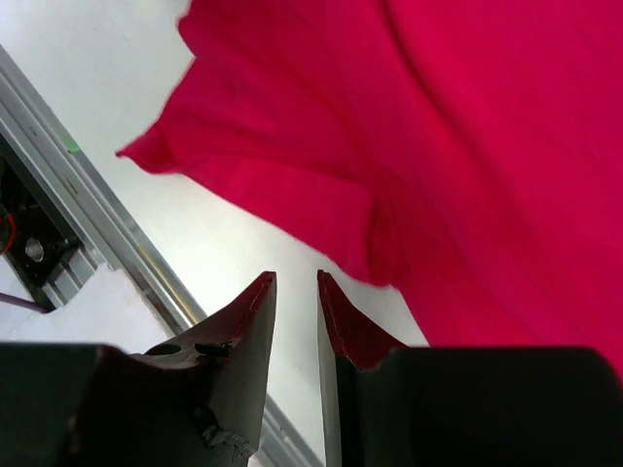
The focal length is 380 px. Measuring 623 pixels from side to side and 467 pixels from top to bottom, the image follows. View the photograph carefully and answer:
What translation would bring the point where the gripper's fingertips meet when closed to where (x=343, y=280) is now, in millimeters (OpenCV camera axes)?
(24, 7, 71)

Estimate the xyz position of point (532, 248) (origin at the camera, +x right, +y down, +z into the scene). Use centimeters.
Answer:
(10.6, 0.4, 18.1)

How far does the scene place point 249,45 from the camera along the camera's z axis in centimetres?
20.1

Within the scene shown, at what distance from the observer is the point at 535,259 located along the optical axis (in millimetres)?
182

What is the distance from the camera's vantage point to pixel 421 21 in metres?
0.168

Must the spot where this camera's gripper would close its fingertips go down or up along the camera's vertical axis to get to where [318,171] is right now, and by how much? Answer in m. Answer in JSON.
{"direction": "up", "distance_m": 0.053}

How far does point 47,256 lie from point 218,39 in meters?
0.237

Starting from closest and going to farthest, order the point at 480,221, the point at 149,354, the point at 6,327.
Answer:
the point at 149,354
the point at 480,221
the point at 6,327

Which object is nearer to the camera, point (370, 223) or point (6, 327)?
point (370, 223)

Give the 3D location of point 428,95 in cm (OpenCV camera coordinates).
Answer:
(5.5, -6.7, 17.8)

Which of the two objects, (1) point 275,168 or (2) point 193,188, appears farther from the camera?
(2) point 193,188

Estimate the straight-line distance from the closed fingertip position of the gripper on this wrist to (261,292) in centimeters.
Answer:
2.9

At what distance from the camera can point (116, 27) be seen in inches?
9.52

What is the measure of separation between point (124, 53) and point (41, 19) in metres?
0.078

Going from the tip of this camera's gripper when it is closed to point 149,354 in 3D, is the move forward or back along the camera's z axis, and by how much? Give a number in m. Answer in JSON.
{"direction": "back", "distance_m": 0.076}

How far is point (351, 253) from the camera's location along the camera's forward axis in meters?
0.209

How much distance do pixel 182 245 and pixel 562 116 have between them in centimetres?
22.8

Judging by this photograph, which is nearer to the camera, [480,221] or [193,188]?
[480,221]

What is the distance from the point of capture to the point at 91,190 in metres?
0.287

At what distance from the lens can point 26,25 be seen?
10.67 inches

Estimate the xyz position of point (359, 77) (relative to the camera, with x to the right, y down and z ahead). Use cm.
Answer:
(2.3, -8.0, 18.6)

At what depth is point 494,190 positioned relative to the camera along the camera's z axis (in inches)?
7.03

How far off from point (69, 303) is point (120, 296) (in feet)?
0.212

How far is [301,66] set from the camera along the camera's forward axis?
19.4cm

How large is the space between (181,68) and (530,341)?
0.817ft

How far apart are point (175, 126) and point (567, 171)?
213mm

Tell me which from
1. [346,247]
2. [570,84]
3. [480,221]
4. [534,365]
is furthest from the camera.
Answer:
[346,247]
